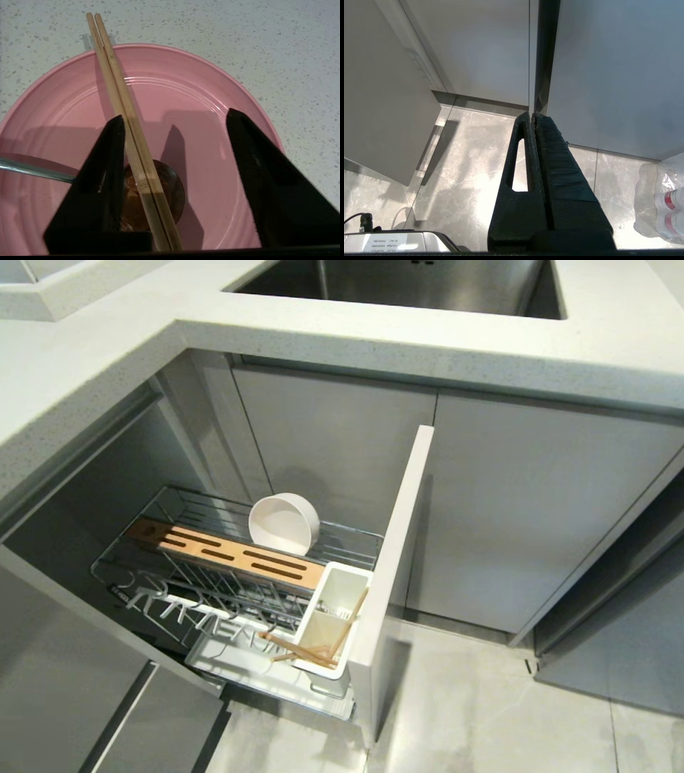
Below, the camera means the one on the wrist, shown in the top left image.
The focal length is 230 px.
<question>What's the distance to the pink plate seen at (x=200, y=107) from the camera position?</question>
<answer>The depth is 20.0 centimeters.</answer>
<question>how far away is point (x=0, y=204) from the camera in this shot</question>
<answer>Looks like 12.9 centimeters.</answer>
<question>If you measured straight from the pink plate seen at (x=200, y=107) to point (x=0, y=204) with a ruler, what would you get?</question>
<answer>Just about 15.7 centimeters.</answer>
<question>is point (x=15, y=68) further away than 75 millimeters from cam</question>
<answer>yes</answer>
